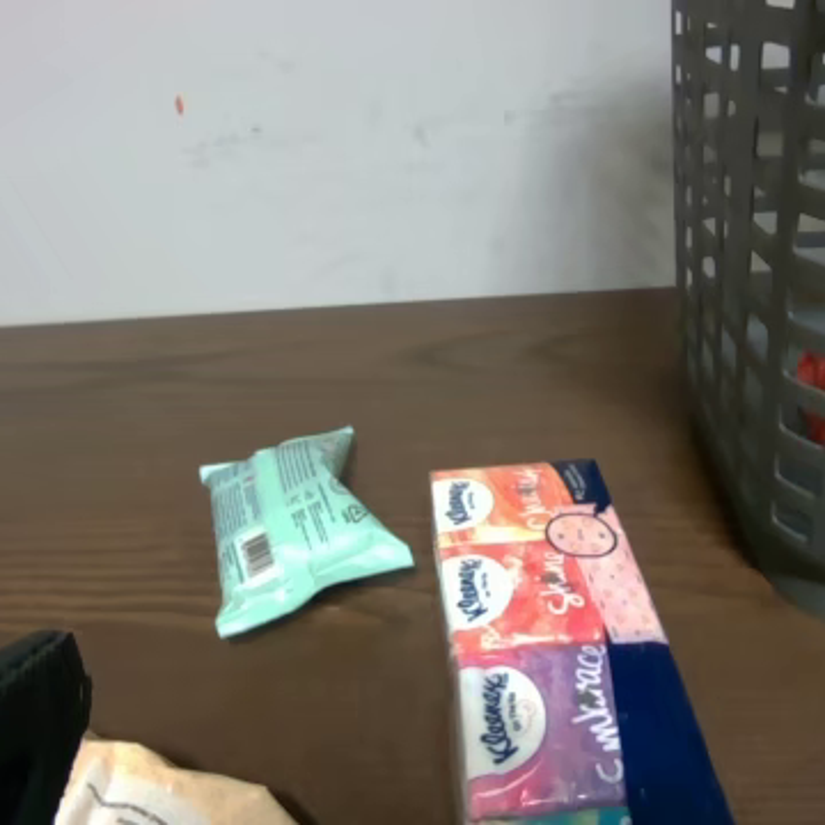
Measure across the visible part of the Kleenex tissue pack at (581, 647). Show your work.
Actual span: about 7.0 cm
Opposite edges: (451, 661), (665, 638)
Span in the image = sqrt((665 - 451)^2 + (661 - 638)^2) = 215 px
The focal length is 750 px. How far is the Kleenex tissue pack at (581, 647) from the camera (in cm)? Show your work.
Distance = focal length * actual span / span in the image = 750 * 7.0 / 215 = 24.4 cm
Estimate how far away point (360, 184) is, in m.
0.57
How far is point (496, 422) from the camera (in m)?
0.46
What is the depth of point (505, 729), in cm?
21.2
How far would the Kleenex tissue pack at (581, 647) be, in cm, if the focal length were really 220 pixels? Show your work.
Distance = focal length * actual span / span in the image = 220 * 7.0 / 215 = 7.2 cm
